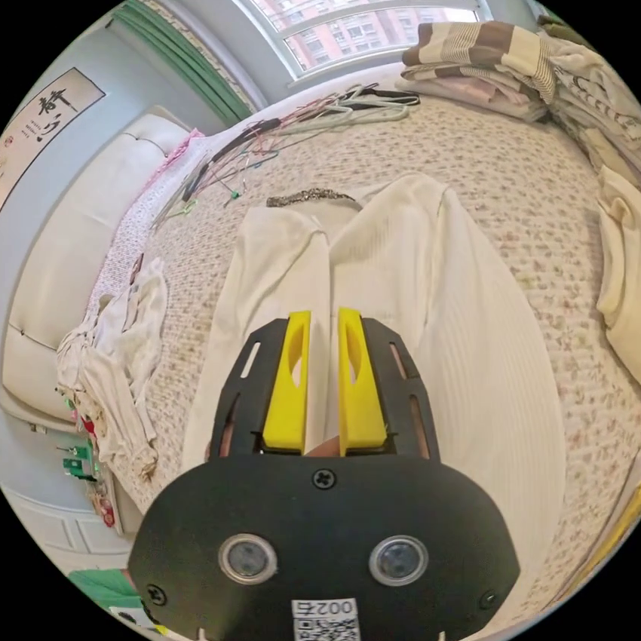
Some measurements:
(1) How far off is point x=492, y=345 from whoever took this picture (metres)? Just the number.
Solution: 0.147
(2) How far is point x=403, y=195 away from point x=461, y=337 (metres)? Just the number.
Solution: 0.171
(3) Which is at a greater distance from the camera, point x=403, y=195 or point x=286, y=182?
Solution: point x=286, y=182
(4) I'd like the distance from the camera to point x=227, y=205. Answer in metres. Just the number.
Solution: 0.488
